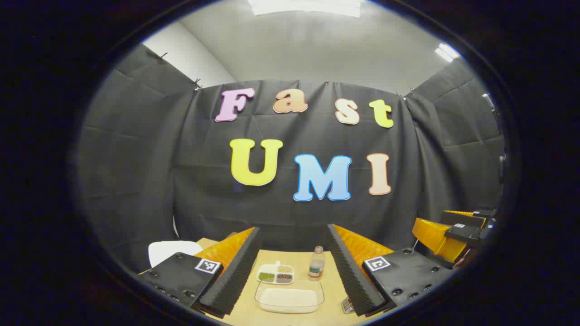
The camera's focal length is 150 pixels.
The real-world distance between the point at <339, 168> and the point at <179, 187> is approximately 117.8cm.
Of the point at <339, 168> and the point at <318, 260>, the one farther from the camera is the point at <339, 168>.
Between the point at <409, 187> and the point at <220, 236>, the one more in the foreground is the point at <409, 187>.
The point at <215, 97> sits 95.5cm from the camera.
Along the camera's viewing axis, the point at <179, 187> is 85.2cm out.
